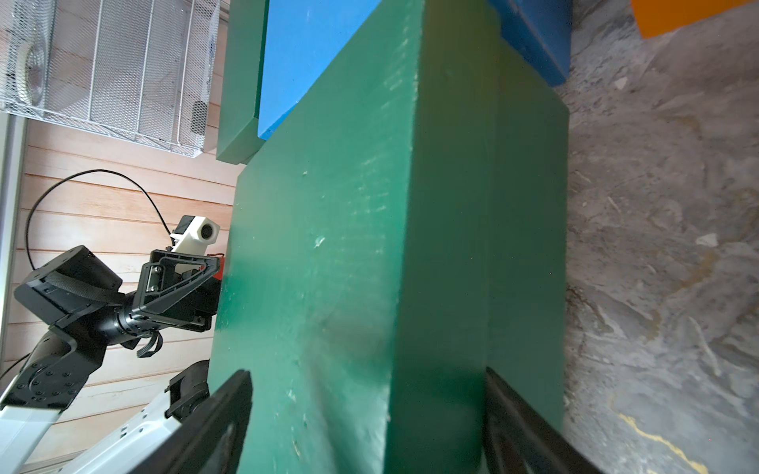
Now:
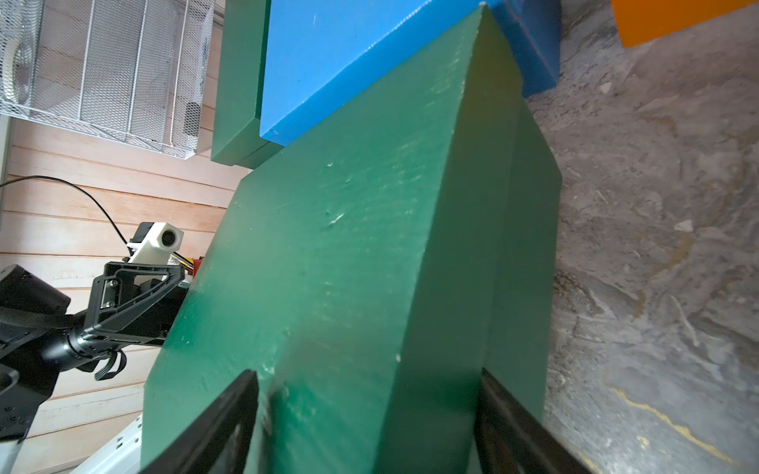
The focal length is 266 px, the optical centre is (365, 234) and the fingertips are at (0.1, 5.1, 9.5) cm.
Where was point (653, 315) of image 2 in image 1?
[669, 338]
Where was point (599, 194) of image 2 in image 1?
[611, 202]
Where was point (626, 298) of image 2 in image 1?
[639, 317]
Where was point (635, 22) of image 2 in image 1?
[654, 9]
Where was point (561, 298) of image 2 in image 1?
[567, 314]
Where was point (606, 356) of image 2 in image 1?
[614, 380]
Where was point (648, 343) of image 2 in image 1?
[662, 368]
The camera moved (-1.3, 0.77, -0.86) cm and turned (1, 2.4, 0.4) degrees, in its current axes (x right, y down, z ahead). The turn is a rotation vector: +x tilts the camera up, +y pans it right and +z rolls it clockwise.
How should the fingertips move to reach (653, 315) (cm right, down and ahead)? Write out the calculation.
Match in image 1: (669, 338)
Lens distortion: small
Corrected for the turn = (669, 338) rotated by (-1, -2.4, -0.4) degrees = (647, 337)
Parallax in y = 337 − 315 = 22 px
Pixels from centre = 337 − 234 = 103 px
Depth = (focal length × move down − pixels from centre × move ahead) ÷ parallax = (266 × 0.77 − 103 × (-0.86)) ÷ 22 = (204.82 − (-88.58)) ÷ 22 = 293.4 ÷ 22 = 13.3 cm
Right of the camera ≈ 14.5 cm
Down from the camera ≈ 3.9 cm
From the fingertips = (right, down, depth) − fingertips = (14.5, 3.9, 13.3) − (0.1, 5.1, 9.5) = (14.4, -1.2, 3.8) cm
Between the fingers? no
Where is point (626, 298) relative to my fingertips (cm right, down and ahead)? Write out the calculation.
Match in image 1: (639, 317)
Lens distortion: small
Corrected for the turn = (639, 317) rotated by (-1, -2.4, -0.4) degrees = (619, 317)
Parallax in y = 317 − 298 = 19 px
Pixels from centre = 317 − 234 = 83 px
Depth = (focal length × move down − pixels from centre × move ahead) ÷ parallax = (266 × 0.77 − 83 × (-0.86)) ÷ 19 = (204.82 − (-71.38)) ÷ 19 = 276.2 ÷ 19 = 14.5 cm
Right of the camera ≈ 14.3 cm
Down from the camera ≈ 3.3 cm
From the fingertips = (right, down, depth) − fingertips = (14.3, 3.3, 14.5) − (0.1, 5.1, 9.5) = (14.2, -1.8, 5.0) cm
Between the fingers? no
